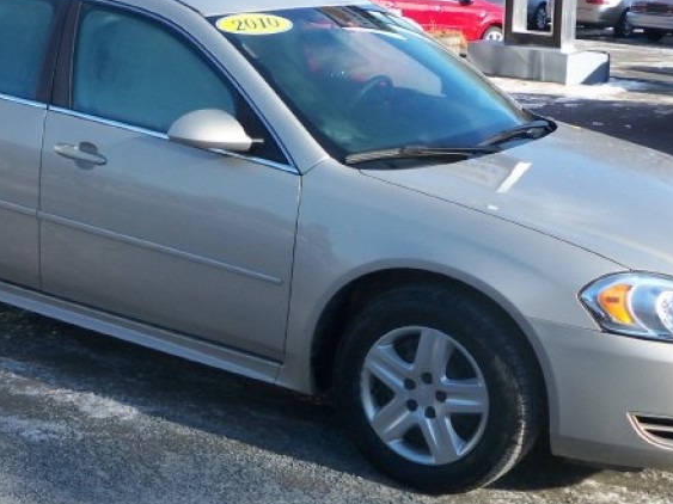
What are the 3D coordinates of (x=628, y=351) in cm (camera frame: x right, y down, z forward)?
(84, 29, 395)

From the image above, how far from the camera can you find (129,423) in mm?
4746

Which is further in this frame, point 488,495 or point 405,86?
point 405,86

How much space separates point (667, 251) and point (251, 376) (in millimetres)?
1449

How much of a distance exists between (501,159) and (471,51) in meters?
13.1

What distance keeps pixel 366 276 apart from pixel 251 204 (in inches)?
18.9

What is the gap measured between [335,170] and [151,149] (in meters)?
0.72

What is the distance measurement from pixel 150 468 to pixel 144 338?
2.20 feet

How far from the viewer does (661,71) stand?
20.4m

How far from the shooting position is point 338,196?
441 centimetres

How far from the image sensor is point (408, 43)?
5.52 meters

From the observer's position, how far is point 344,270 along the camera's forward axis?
4.33 m

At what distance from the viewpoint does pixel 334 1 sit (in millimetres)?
5530

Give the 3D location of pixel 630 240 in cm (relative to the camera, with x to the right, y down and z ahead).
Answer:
(90, -3, 419)

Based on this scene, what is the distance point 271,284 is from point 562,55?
12.9 metres

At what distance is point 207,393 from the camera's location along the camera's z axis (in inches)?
201

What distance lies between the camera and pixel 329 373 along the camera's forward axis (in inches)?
180

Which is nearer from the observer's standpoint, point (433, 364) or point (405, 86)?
point (433, 364)

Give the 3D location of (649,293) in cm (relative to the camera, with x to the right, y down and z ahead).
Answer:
(92, 12, 402)

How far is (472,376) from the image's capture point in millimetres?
4178
